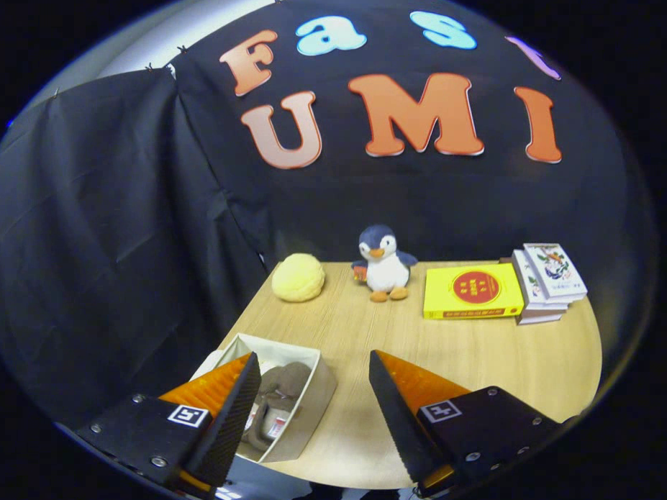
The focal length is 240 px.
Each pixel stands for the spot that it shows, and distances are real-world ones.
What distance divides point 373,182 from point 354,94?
338 millimetres

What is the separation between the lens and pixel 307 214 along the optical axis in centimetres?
91.9

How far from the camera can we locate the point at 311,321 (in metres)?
0.625

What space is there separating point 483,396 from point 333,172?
0.797 metres

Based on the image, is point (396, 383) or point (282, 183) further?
point (282, 183)

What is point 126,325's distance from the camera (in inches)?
20.30

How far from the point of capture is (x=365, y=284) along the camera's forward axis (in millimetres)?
713

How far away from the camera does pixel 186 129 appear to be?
2.539 feet

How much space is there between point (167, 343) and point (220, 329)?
1.097 ft

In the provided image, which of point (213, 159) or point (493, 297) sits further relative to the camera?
point (213, 159)

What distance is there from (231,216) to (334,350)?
836 millimetres

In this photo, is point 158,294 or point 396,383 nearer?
point 396,383

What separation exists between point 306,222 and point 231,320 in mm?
662

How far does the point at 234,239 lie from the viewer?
105.4 centimetres

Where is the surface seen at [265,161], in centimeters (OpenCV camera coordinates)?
(-25.5, -40.0, 83.7)

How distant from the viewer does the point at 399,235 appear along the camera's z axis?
81.0cm

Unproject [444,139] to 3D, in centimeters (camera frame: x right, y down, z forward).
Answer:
(32.6, -36.4, 55.8)

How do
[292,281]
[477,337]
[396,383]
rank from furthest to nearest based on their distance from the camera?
[292,281]
[477,337]
[396,383]

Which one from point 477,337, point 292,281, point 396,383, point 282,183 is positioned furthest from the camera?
point 282,183

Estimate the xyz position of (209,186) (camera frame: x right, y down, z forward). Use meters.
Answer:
(-0.547, -0.334, 0.917)

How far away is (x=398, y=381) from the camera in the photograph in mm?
100

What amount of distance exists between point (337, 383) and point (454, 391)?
17.27 inches

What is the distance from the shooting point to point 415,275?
0.697 m
